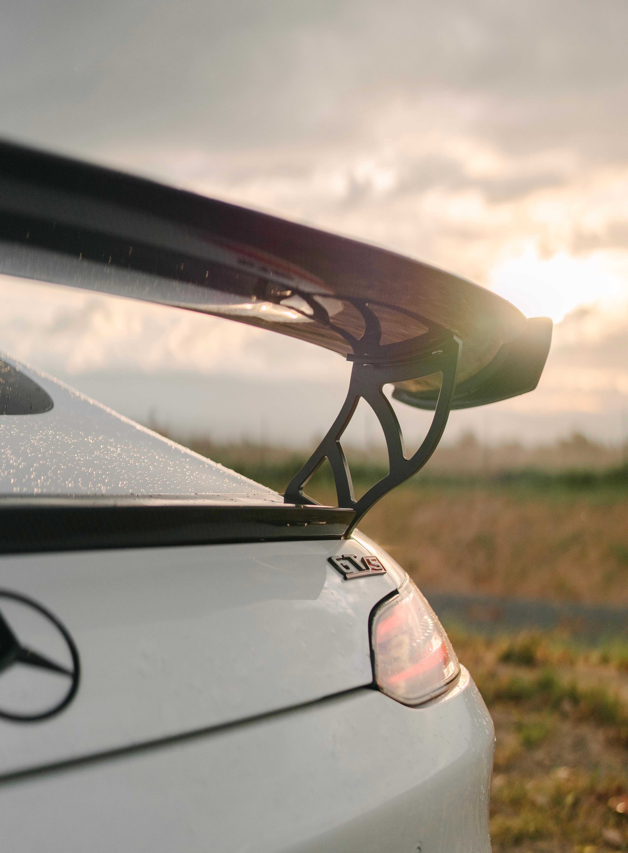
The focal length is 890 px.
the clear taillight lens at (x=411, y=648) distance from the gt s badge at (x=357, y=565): 116 mm
